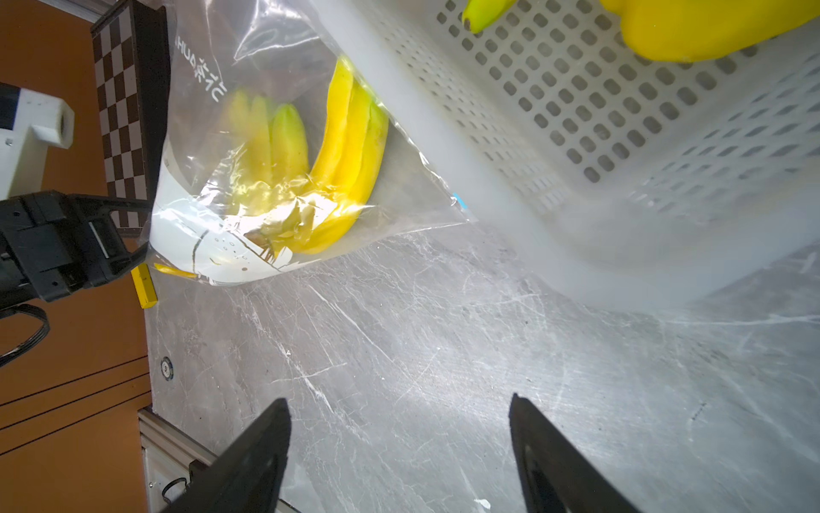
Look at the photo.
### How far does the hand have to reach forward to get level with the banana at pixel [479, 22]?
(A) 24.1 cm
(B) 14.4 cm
B

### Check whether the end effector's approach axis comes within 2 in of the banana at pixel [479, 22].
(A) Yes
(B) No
B

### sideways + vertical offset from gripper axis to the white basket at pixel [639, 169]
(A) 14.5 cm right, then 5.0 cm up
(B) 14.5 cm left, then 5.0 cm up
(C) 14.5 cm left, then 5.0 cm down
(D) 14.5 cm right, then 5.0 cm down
A

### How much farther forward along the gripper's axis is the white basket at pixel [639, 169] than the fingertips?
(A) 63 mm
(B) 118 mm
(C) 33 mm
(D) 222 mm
B

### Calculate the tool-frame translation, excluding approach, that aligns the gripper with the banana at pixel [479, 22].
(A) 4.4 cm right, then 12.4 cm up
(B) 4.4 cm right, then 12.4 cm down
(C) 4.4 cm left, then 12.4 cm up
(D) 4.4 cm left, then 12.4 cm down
A

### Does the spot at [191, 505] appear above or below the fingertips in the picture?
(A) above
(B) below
B

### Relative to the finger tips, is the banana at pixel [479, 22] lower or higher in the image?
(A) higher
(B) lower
A

